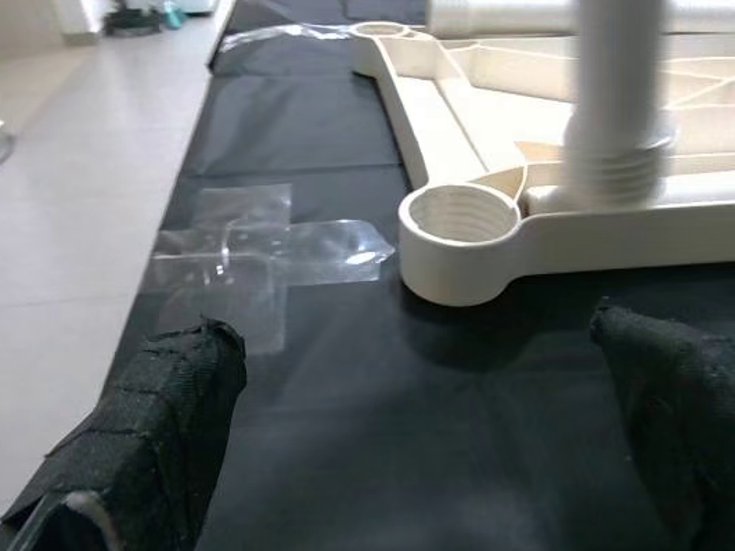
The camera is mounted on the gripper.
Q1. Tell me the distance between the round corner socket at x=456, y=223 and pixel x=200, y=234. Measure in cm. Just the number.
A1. 12.1

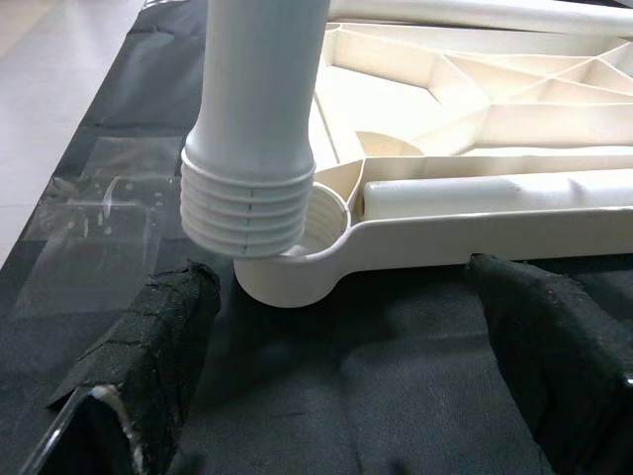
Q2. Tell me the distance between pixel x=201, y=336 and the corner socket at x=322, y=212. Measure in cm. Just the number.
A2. 9.3

